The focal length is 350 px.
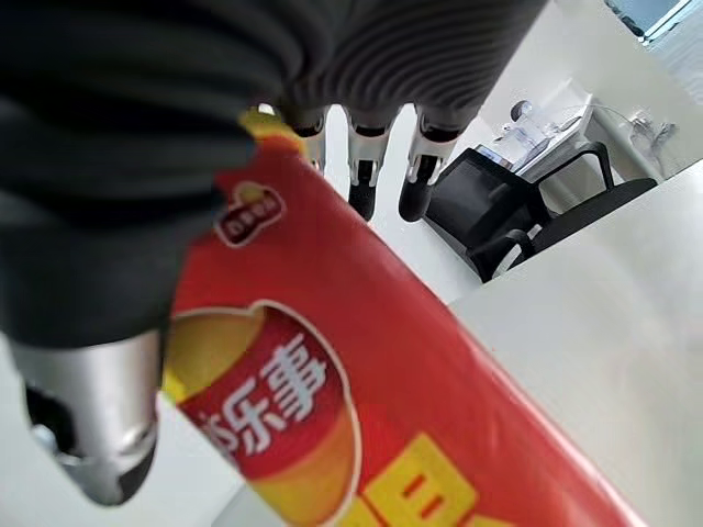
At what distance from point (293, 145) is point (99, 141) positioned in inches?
2.56

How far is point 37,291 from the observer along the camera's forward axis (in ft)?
0.164

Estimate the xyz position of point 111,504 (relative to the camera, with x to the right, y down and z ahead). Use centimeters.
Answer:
(-4.9, 4.9, 7.5)

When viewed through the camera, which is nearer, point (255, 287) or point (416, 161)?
point (255, 287)

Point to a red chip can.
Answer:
[363, 363]

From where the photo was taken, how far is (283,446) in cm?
8.5

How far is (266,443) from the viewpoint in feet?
0.282

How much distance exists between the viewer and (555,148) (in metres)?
1.570

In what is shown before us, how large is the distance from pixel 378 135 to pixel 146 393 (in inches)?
4.49

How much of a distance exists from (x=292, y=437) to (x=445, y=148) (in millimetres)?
112

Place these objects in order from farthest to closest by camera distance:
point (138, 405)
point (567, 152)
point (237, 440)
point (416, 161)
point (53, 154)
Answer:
point (567, 152)
point (416, 161)
point (237, 440)
point (138, 405)
point (53, 154)

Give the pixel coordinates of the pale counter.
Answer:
[615, 286]

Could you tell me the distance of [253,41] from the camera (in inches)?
2.03

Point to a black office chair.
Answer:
[516, 210]

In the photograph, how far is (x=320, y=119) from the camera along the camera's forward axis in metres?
0.111

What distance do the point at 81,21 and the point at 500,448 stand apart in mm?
101

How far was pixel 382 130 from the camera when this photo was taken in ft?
0.421

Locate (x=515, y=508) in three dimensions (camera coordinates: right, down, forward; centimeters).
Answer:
(4.1, 5.1, 7.8)

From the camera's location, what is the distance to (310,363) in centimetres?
8.5

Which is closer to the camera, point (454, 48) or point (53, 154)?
point (53, 154)
